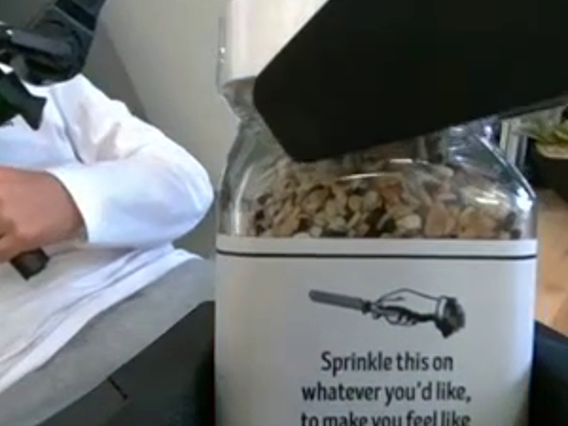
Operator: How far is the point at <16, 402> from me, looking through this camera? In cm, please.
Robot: Close to 58.5 cm.
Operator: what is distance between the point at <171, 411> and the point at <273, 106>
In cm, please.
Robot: The distance is about 3.7 cm.
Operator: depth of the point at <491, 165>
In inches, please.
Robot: Around 3.0 in.
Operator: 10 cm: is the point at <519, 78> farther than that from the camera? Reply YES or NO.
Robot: NO.
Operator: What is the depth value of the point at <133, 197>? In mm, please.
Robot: The camera is 607 mm from the point at <133, 197>.
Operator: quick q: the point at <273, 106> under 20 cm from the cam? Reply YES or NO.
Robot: YES.
